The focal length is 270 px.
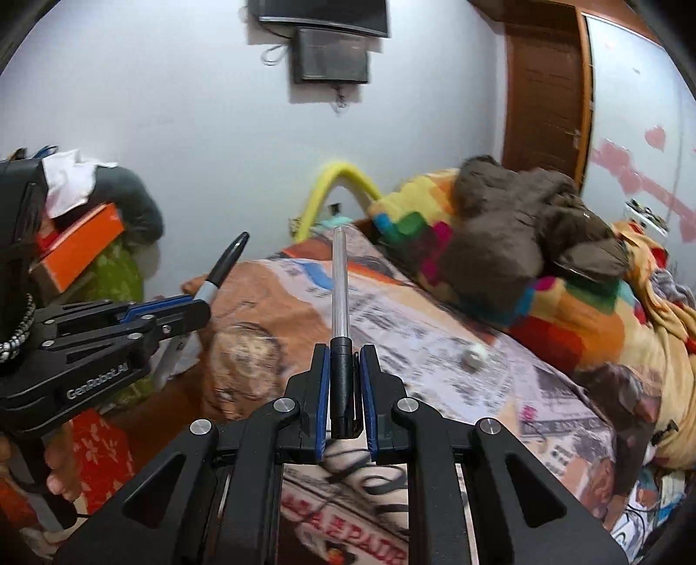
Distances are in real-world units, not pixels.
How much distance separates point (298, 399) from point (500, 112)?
3.050 metres

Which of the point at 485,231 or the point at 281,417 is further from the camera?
the point at 485,231

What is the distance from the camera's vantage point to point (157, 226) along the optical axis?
2.664ft

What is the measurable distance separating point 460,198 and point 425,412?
712 mm

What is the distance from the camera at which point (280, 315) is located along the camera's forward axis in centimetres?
46.5

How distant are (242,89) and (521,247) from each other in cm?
113.8

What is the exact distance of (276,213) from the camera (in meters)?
1.259

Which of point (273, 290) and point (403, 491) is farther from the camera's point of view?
point (273, 290)

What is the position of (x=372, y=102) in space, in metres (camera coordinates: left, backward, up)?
(-0.182, -1.220, 1.026)

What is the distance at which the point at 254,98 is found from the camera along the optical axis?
2.921 feet

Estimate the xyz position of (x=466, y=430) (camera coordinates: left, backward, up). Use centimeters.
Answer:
(-3.8, -6.6, -4.3)

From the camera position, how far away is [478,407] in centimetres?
32.4

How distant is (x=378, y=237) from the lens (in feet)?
2.723

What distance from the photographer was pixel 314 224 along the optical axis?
1.335m

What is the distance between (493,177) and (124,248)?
119.7cm

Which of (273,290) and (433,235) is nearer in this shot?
(273,290)

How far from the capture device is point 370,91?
1.172 meters

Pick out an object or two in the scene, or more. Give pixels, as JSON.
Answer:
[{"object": "clear barrel", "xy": [339, 287]}]
